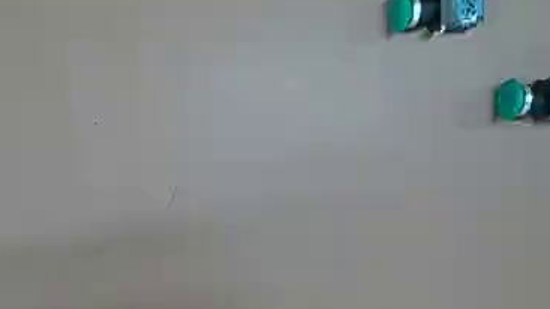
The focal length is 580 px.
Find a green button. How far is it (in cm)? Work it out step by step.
Position in the image: (514, 98)
Edges: (513, 78), (513, 119)
Size in the image = 119 − 78 = 41 px
Physical size ≈ 3.8 cm
Depth = focal length × physical size ÷ size in the image = 580 × 3.8 ÷ 41 = 53.8 cm
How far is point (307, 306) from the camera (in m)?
0.58
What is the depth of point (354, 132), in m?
0.56
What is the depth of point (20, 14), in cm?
53.5
